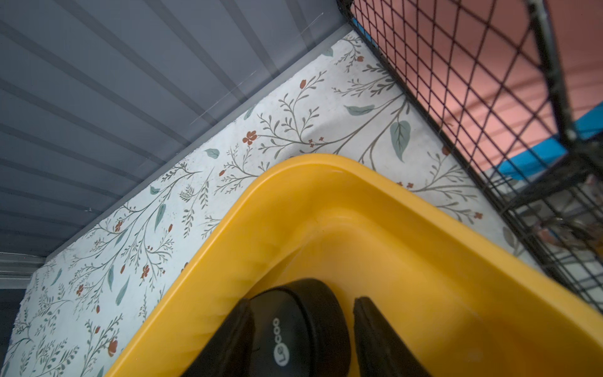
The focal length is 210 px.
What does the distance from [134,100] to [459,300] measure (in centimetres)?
35.6

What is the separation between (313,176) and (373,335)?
7.1 cm

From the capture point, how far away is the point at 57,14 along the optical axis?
0.18m

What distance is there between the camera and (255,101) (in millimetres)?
257

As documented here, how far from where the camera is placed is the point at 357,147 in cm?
17.4

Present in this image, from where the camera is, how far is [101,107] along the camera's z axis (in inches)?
9.95

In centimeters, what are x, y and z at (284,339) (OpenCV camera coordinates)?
(-0.8, 6.6, 10.0)

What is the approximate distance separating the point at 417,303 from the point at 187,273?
0.407 ft

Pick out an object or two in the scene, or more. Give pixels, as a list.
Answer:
- wire organiser (458, 82)
- black mouse (303, 326)
- storage box (325, 182)

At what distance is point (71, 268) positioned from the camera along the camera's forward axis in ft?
1.05

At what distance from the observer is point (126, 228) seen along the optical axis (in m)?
0.29

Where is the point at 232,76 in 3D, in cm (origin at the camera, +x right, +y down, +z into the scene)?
(-8.9, -13.3, 26.9)

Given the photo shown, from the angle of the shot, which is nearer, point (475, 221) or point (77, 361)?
point (475, 221)

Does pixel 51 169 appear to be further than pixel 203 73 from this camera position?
Yes

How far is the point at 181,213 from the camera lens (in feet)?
0.81

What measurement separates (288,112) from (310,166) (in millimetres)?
134

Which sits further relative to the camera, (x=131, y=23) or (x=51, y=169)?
(x=51, y=169)

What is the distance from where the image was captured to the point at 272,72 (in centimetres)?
27.7
